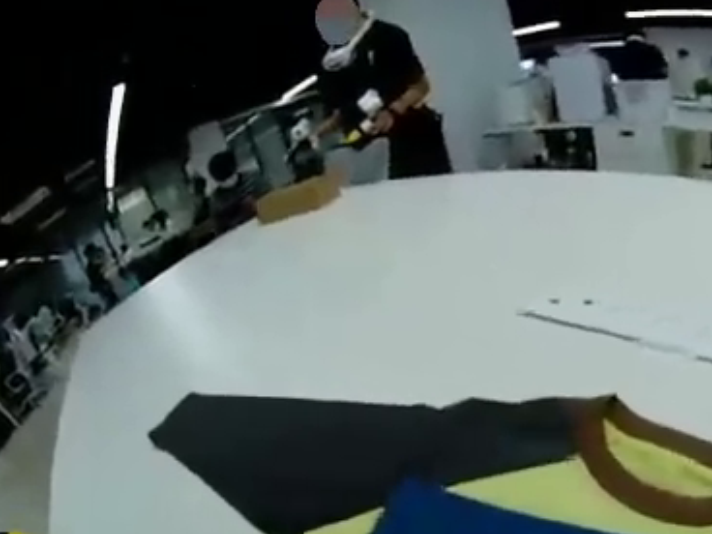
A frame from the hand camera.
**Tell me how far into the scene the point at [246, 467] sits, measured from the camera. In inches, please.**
The depth is 11.8 in.

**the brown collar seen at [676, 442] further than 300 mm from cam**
No

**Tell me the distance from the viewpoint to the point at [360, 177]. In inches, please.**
Around 60.8 in.

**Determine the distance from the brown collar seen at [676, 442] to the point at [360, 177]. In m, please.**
Somewhere around 1.455 m.

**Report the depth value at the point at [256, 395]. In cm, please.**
About 40.6 cm.

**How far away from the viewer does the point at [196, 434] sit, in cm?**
The point at [196, 434] sits about 38.3 cm away.

